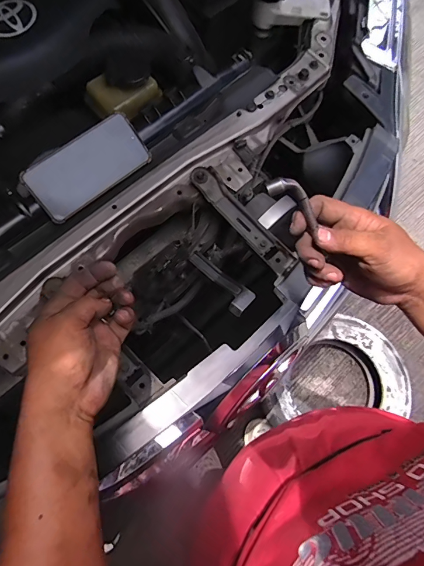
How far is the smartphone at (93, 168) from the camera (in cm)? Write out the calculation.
Edge pixels: (36, 201), (135, 132)
Real size across the line of sight ≈ 16.4 cm
Size in the image = √((135 − 36)² + (201 − 132)²) = 121 px
Focal length ≈ 380 px
Depth = focal length × real size / size in the image = 380 × 16.4 / 121 = 51.5 cm
